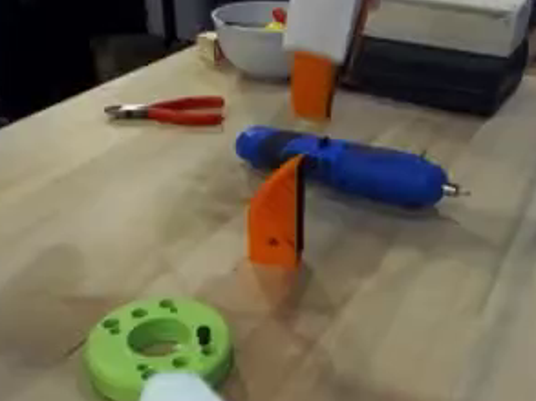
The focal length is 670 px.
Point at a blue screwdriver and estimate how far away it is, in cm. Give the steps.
Position in the image: (383, 174)
Edges: (237, 146), (460, 190)
Size in the image = sqrt((460 - 237)^2 + (190 - 146)^2) = 227 px
Real size ≈ 21.6 cm
Distance from the camera = focal length * real size / size in the image = 670 * 21.6 / 227 = 63.8 cm
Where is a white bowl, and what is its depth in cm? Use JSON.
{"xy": [253, 44], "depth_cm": 81.8}
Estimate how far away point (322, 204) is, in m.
0.603
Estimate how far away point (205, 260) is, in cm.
52.1
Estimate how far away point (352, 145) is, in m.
0.608
